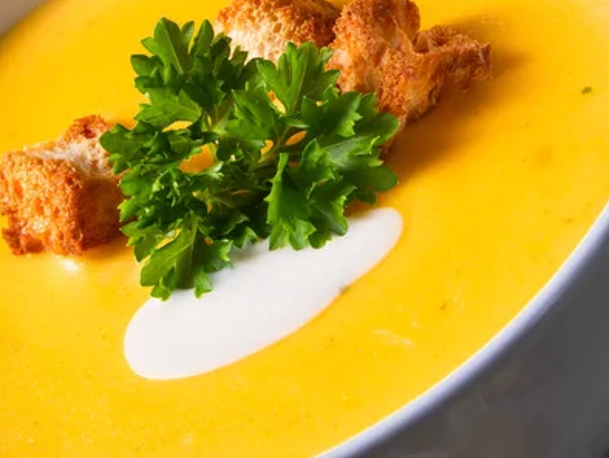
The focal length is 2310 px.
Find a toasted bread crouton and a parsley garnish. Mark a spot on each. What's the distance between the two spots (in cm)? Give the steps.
Toasted bread crouton: at (402, 54), depth: about 35.4 cm
Parsley garnish: at (238, 155), depth: about 35.2 cm
Difference across the image: about 3.0 cm
Depth difference = 35.4 - 35.2 = 0.2 cm
Distance = sqrt(difference across the image^2 + depth difference^2) = sqrt(3.0^2 + 0.2^2) = 3.0 cm
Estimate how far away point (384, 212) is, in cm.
35.1
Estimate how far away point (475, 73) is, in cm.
36.3
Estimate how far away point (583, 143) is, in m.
0.349
